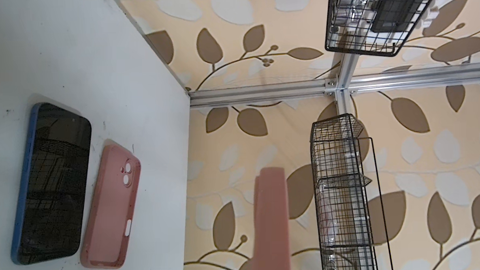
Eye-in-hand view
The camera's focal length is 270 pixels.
Where would the blue phone land, bottom or top, once the image is given a quarter-turn clockwise?
top
If an object at the centre and the blue phone were listed from left to right, would the blue phone be listed before or after the centre object?
before
